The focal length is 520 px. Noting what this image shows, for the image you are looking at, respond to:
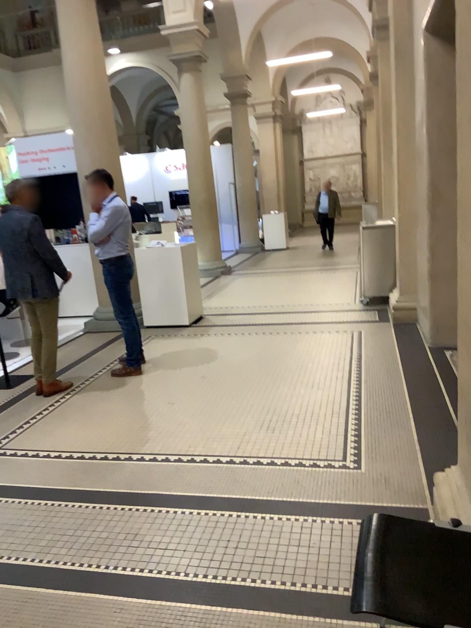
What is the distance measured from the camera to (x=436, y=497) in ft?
7.23

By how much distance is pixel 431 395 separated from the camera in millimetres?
3688

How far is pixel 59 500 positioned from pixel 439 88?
4391mm

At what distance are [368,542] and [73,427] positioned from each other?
268 centimetres

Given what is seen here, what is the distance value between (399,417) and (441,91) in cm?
299

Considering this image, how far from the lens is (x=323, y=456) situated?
2.97 m

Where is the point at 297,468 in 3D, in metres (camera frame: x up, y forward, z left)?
(-0.86, 2.87, -0.33)

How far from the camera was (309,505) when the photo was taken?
2.51 m

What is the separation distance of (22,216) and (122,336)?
135 centimetres

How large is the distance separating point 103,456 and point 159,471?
0.46 m

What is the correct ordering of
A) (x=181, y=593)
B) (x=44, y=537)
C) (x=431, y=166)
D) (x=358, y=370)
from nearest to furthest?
1. (x=181, y=593)
2. (x=44, y=537)
3. (x=358, y=370)
4. (x=431, y=166)

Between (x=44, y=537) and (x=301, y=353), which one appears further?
(x=301, y=353)

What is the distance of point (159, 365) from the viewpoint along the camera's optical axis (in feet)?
16.2

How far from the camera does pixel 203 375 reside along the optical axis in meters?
4.54

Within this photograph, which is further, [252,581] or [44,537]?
[44,537]

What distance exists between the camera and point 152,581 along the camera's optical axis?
2100 mm

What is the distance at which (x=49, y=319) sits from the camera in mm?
4250

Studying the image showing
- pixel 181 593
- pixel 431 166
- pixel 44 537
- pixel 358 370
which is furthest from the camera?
pixel 431 166

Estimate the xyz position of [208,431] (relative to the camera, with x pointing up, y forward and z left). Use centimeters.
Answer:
(-79, 343, 18)

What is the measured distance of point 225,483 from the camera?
2.78 metres

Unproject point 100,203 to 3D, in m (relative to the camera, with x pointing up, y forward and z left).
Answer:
(0.94, 4.51, 1.17)

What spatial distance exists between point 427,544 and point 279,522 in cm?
99
